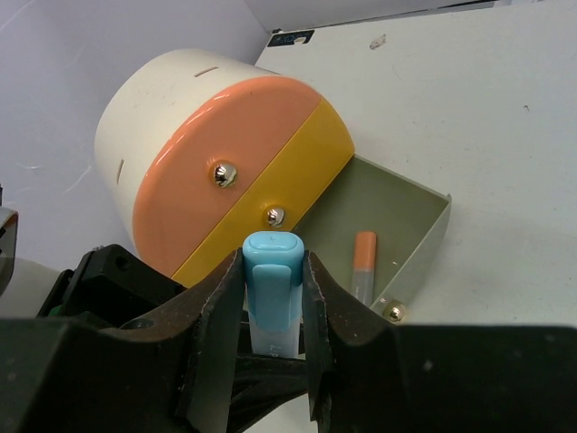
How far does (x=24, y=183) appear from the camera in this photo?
51.9 centimetres

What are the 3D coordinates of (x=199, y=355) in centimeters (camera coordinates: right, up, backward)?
(-1.7, -2.7, -6.8)

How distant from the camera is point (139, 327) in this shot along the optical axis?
7.4cm

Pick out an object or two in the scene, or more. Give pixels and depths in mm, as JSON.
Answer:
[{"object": "orange-capped pen", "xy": [363, 262], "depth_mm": 374}, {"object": "grey-green drawer", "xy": [407, 203], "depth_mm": 343}]

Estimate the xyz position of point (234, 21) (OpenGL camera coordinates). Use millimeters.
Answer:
(-109, 395, -722)

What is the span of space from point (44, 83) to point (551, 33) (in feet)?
2.216

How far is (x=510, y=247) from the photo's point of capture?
0.347 m

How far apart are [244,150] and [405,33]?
414 millimetres

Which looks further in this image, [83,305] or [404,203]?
[404,203]

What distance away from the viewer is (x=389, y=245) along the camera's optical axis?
14.78 inches

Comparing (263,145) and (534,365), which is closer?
(534,365)

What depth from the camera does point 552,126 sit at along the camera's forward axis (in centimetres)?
38.0

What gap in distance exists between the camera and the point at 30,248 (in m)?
0.542

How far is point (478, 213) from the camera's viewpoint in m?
0.378

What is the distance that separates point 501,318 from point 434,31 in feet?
1.384

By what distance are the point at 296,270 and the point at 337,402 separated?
7.7cm

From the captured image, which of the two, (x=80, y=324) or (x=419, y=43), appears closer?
(x=80, y=324)

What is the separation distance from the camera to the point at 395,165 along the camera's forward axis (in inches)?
17.99
